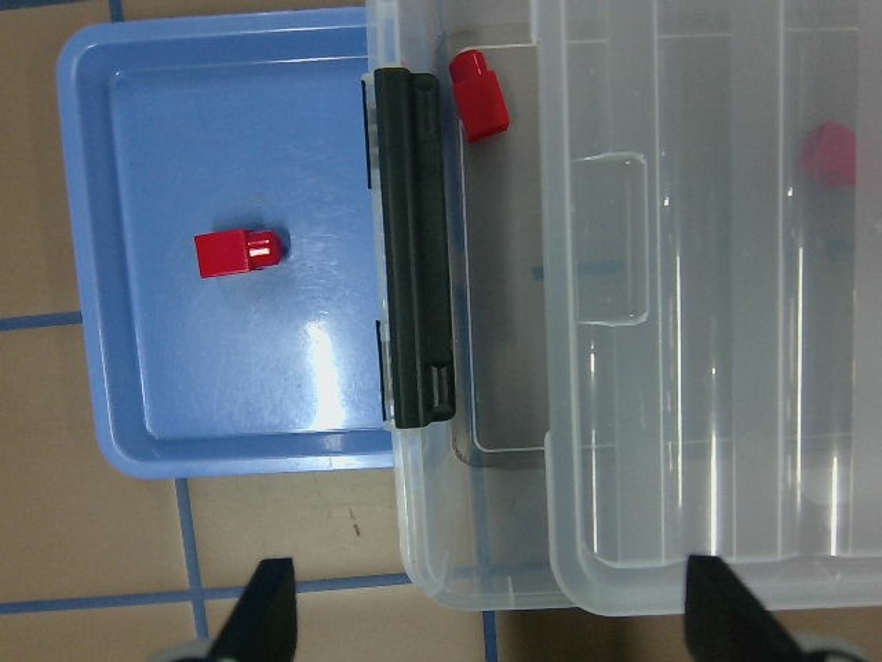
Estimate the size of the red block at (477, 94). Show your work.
True size ≈ 5.9 cm
Endpoints: (463, 51), (490, 134)
Size in the image = √((490 − 463)² + (134 − 51)²) = 87 px
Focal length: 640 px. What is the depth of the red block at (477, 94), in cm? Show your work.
Depth = focal length × true size / size in the image = 640 × 5.9 / 87 = 43.4 cm
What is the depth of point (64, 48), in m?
0.454
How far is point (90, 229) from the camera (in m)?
0.466
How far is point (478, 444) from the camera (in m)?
0.499
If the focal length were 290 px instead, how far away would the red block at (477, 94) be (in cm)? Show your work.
Depth = focal length × true size / size in the image = 290 × 5.9 / 87 = 19.7 cm
